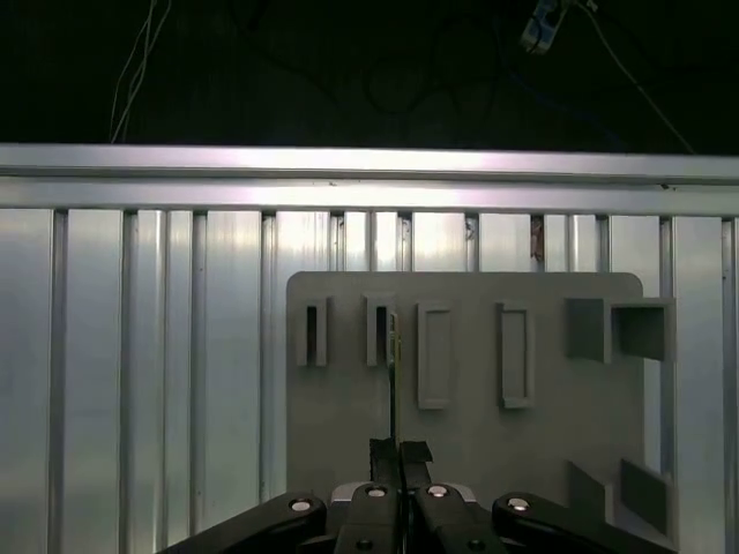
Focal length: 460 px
What's the distance between the grey fixture plate at (462,463) and point (156,67) in centimetres? No need to be exact. Answer in JSON.
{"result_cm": 118}

Depth reading at the grey fixture plate at (462,463) in centimetres? No need to be exact. Answer in JSON.
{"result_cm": 26}

Could you check which is nearer to the camera, point (245,30) or point (629,313)? Answer in JSON.
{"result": "point (629,313)"}

What distance is point (189,329) from the camera at in centimetres? No need to be exact. Answer in JSON.
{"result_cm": 26}

Range to point (103,185) in centimetres? No need to be exact. Answer in JSON.
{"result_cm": 26}

Can you see whether point (156,67) or point (420,395) is farther from the camera? Answer in JSON.
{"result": "point (156,67)"}

Please report the distance between the lens and point (424,488). (in centimetres) No need to be exact. Answer in JSON.
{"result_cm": 12}

